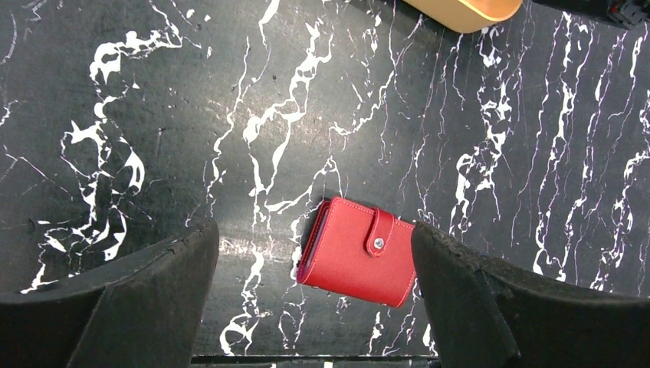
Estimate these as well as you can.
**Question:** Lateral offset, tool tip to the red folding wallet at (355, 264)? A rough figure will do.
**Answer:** 3 centimeters right

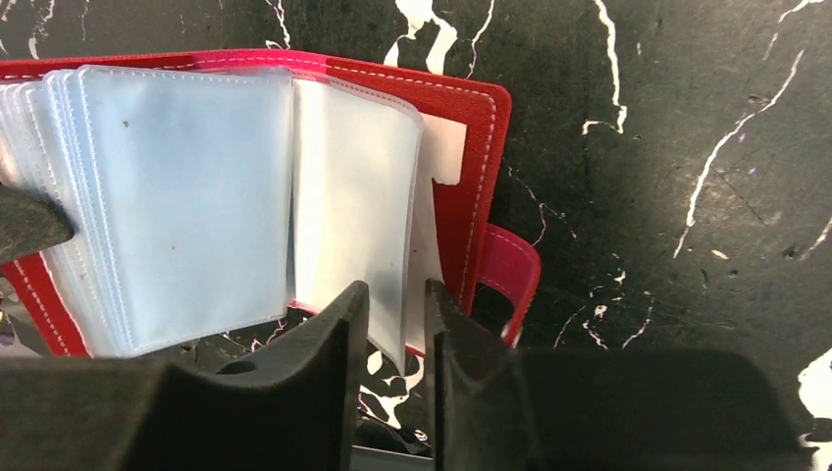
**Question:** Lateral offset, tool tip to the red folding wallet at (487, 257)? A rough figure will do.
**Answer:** 3 centimeters right

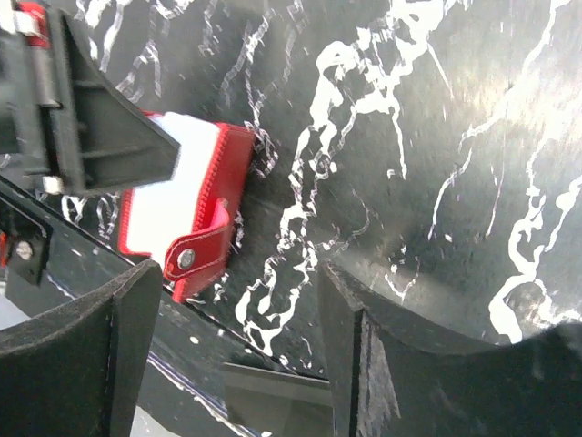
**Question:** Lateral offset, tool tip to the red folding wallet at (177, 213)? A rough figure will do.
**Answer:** 4 centimeters left

